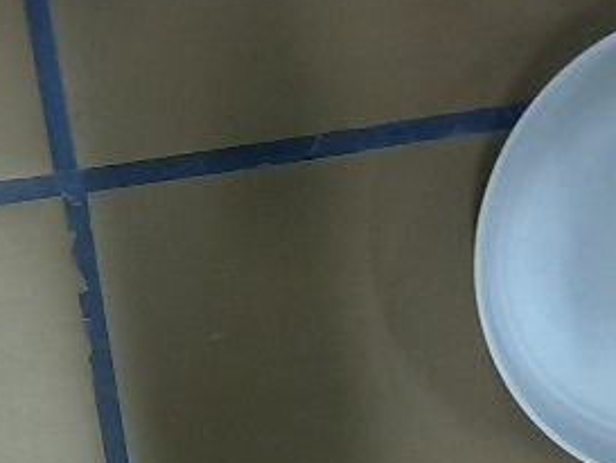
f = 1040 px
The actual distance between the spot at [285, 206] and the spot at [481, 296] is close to 3.6 inches.
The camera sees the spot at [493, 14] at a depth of 18.3 inches.
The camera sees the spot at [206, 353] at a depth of 18.0 inches.
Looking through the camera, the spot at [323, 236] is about 18.1 inches away.
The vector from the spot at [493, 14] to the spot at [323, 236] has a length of 4.6 inches.
